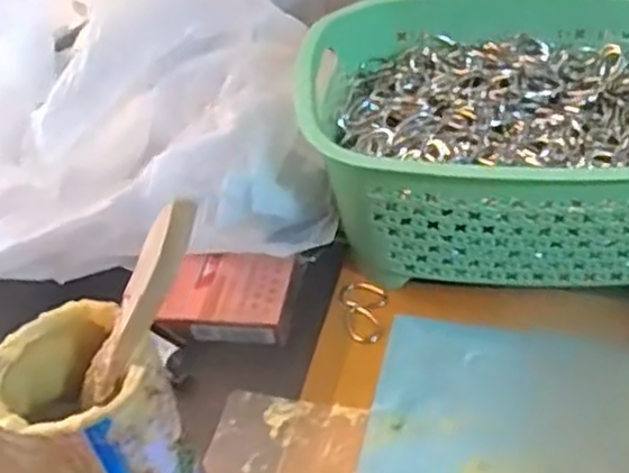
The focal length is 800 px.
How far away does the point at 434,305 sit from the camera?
1.628 feet

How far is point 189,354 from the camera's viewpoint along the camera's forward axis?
0.490 metres

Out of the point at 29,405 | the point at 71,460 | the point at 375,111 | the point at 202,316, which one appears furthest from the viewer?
the point at 375,111

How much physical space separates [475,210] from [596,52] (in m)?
0.194

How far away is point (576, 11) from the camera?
0.546m

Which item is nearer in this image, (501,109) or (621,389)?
(621,389)

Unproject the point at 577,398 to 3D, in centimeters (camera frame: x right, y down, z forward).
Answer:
(14.5, 9.0, 42.8)

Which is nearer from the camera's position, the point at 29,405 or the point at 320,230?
the point at 29,405

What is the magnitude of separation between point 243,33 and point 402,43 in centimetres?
12.2

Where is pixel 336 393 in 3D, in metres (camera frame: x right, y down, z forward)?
(0.013, 0.090, 0.459)

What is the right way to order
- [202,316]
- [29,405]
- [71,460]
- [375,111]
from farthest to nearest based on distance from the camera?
[375,111], [202,316], [29,405], [71,460]

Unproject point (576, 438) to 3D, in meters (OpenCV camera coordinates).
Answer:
(0.139, 0.107, 0.410)

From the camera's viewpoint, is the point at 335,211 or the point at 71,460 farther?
the point at 335,211

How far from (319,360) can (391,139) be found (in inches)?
5.51

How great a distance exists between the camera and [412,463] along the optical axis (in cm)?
41.7

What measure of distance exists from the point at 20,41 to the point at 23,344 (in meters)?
0.244

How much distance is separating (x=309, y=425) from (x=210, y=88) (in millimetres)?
230

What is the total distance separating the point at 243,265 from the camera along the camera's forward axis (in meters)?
0.505

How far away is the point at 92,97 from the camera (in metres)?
0.497

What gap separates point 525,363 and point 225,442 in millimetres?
174

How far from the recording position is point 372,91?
0.548m

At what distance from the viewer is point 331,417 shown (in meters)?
0.447

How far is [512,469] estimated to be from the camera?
1.324 ft
